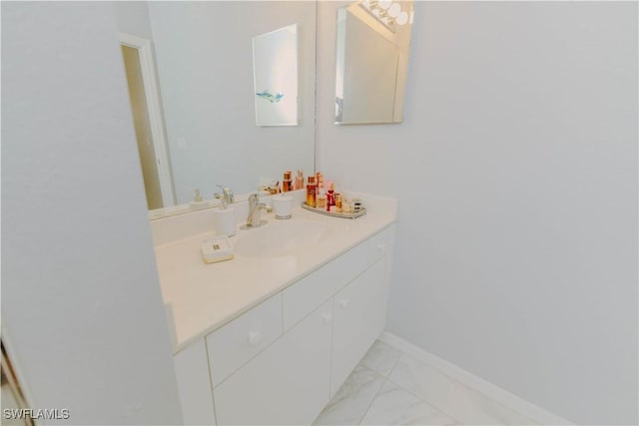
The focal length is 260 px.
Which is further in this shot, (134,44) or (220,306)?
(134,44)

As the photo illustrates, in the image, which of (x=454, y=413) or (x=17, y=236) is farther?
(x=454, y=413)

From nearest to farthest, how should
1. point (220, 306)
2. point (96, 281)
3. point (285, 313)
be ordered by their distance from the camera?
point (96, 281) < point (220, 306) < point (285, 313)

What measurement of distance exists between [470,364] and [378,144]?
3.97ft

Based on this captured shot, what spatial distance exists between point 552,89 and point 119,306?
134 cm

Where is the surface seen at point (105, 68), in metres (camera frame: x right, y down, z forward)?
(-0.24, -0.16, 0.29)

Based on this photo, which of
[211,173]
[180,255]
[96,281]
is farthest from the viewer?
[211,173]

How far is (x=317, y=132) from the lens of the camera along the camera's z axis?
1.55m

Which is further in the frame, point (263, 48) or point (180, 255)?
point (263, 48)

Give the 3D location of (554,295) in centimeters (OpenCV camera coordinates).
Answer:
(94, 33, 104)

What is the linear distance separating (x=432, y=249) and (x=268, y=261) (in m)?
0.85

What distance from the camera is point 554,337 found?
107cm

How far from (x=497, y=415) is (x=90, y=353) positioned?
157 centimetres

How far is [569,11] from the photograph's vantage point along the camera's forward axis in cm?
83

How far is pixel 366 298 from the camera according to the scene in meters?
1.22

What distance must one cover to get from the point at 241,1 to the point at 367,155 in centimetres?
91

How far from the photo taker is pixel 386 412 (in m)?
1.18

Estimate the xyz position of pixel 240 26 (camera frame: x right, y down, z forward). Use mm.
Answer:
(-362, -850, 1178)

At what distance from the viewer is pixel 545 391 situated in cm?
114

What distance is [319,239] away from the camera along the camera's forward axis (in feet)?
3.96

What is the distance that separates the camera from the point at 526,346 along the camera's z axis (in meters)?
1.14

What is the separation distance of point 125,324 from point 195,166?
0.80 m

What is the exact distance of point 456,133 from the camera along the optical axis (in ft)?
3.63
